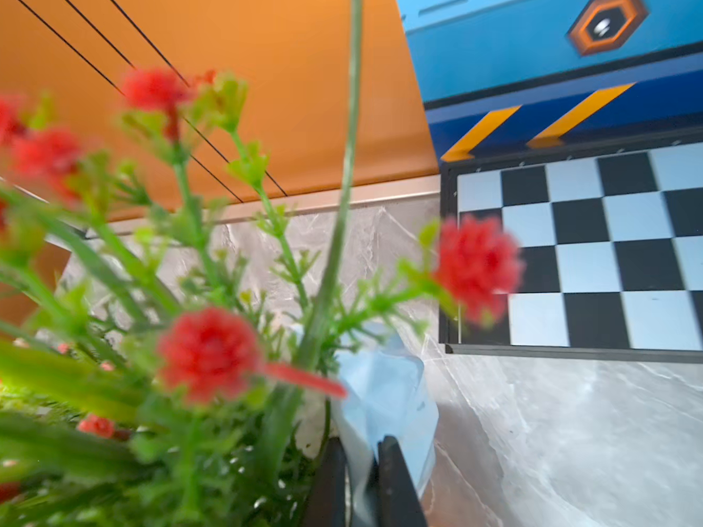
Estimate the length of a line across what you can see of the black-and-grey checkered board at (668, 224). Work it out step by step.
Physical size ≈ 14.2 cm
Edge pixels: (668, 147), (668, 349)
Size in the image = 349 − 147 = 202 px
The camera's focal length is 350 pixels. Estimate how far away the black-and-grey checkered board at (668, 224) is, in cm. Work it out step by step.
Depth = focal length × physical size / size in the image = 350 × 14.2 / 202 = 24.6 cm
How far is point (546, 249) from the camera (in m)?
0.269
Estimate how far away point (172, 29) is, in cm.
28.0
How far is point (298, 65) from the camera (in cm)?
29.7
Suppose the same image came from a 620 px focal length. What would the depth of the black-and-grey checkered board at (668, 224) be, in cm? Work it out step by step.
Depth = focal length × physical size / size in the image = 620 × 14.2 / 202 = 43.6 cm
